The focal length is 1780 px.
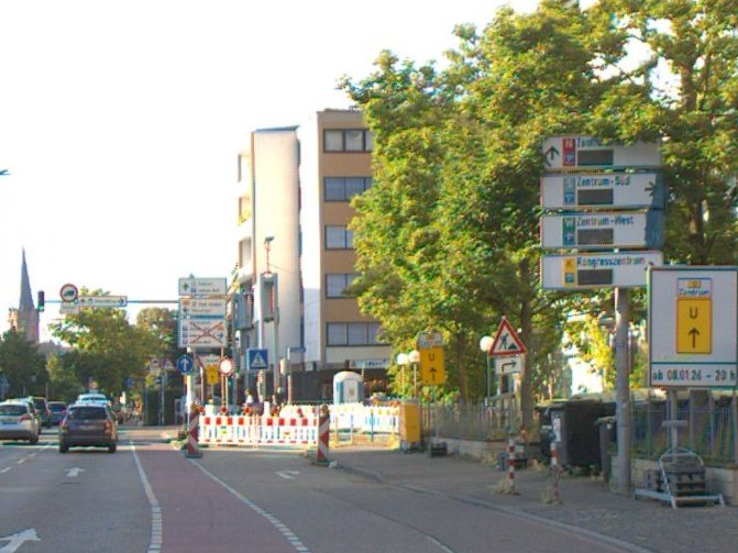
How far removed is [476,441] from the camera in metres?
41.6

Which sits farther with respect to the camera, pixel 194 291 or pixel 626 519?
pixel 194 291

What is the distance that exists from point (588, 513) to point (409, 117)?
2004 centimetres

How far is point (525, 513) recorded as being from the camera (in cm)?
2362

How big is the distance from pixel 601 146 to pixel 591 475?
6809 mm

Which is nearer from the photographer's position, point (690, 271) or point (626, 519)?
point (626, 519)

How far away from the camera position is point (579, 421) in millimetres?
32848

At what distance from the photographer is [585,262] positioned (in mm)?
27050

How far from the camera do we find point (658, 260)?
83.0ft

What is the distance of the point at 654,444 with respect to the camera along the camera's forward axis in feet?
91.4

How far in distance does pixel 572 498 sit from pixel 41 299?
4618 cm

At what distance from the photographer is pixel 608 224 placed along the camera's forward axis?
2706 cm

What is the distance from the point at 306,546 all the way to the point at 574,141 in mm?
10502

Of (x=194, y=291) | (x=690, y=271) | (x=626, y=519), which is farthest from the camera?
(x=194, y=291)

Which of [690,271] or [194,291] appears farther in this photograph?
[194,291]

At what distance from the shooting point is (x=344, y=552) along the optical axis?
1783 cm

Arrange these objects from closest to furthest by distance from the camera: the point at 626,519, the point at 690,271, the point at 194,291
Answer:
1. the point at 626,519
2. the point at 690,271
3. the point at 194,291

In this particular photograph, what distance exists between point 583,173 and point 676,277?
5.98 meters

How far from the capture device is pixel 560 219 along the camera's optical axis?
89.0 feet

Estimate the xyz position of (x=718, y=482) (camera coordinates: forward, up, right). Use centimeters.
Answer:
(2432, -266, 472)

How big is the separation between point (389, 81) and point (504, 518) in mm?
20940

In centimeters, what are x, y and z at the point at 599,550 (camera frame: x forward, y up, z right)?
(1827, -268, 236)

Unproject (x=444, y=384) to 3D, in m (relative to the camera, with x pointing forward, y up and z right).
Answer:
(55.02, -3.18, 2.34)
